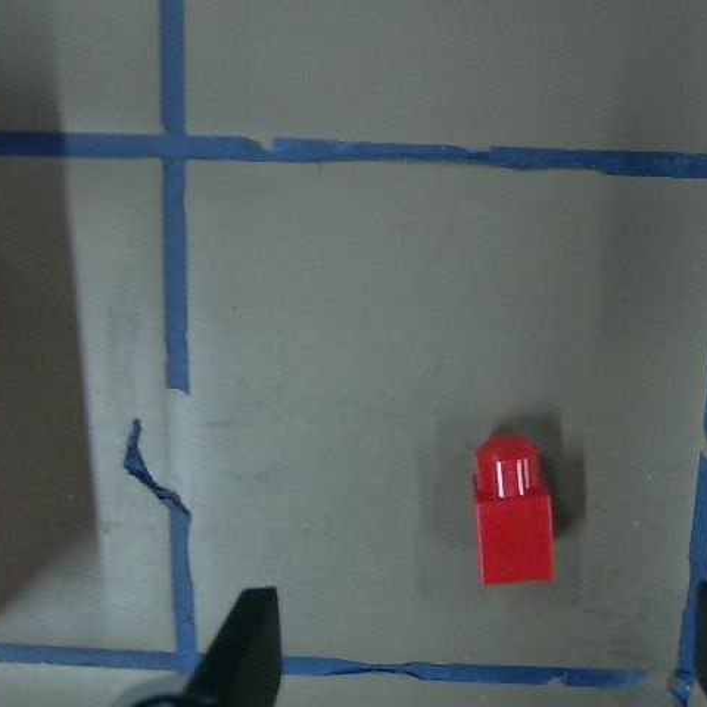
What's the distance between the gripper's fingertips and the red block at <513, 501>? 0.121 metres.
